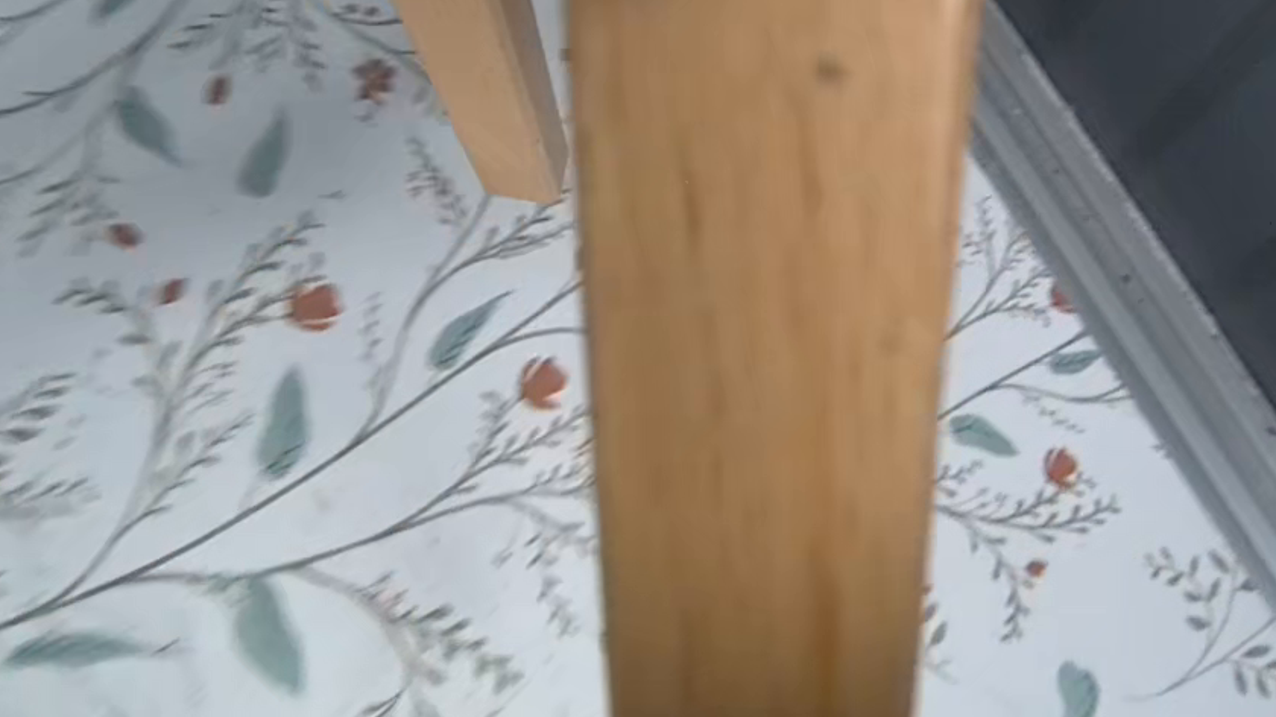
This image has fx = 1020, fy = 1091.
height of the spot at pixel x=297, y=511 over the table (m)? 0.000
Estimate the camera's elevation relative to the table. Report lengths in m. 0.319
